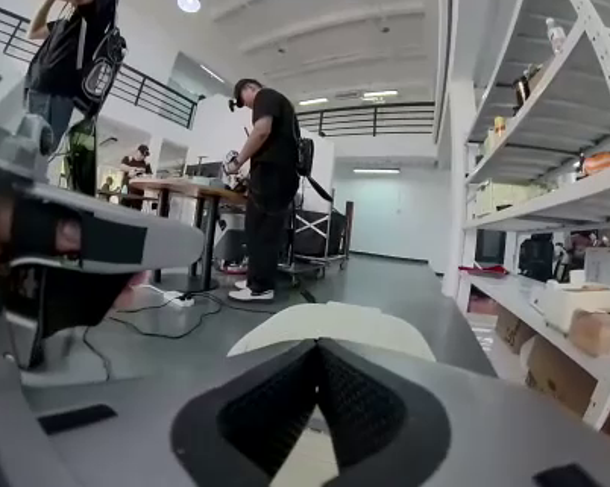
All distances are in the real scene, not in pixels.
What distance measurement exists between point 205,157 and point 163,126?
167.9 cm

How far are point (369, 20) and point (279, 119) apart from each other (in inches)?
183.14

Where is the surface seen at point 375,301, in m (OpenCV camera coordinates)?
(0.575, 0.478, 1.810)

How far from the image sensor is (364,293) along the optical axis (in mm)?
2023

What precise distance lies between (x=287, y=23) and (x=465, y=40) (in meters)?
4.86

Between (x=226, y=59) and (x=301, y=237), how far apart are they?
225.12 inches

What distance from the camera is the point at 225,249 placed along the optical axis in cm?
224.5

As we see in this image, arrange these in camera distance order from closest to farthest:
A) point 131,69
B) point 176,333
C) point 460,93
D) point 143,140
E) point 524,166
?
point 176,333 < point 524,166 < point 460,93 < point 131,69 < point 143,140

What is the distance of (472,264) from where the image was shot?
180.9 cm

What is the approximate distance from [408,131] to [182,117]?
5285mm

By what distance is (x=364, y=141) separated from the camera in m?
4.22

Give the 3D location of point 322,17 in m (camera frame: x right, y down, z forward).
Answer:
(0.339, -4.982, 3.730)

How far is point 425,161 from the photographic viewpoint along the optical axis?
12.833 feet

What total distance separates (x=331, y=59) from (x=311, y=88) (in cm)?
142.2

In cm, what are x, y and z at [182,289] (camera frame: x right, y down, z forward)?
(-88.5, 33.6, 155.5)

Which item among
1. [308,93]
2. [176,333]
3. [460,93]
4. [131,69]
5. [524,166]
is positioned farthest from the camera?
[308,93]

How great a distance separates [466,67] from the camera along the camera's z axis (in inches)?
59.07

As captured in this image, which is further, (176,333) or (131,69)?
(131,69)

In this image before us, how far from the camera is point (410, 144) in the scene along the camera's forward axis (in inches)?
148.86

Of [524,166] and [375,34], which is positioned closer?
[524,166]

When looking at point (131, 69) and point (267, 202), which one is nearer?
point (267, 202)

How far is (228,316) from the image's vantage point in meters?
1.23

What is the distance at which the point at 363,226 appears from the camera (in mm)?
4847
